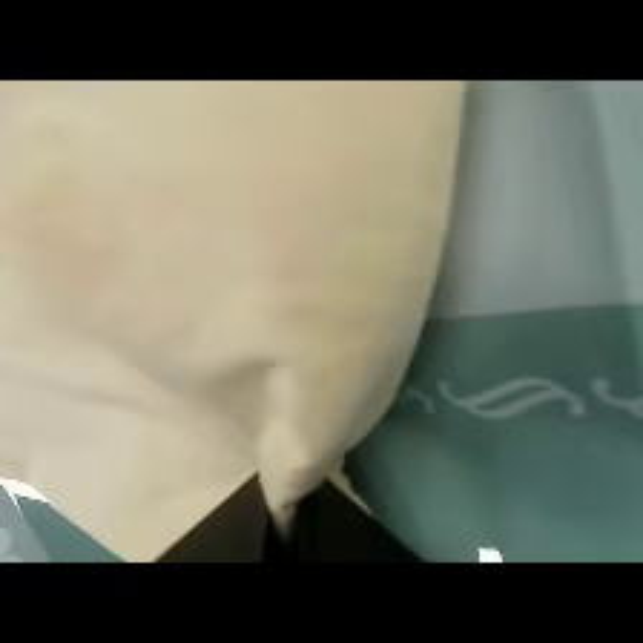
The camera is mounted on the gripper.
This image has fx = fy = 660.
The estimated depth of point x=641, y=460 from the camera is 14.2 centimetres.
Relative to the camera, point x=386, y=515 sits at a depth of 19.3 centimetres.
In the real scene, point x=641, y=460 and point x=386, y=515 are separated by 7.3 centimetres, point to point.
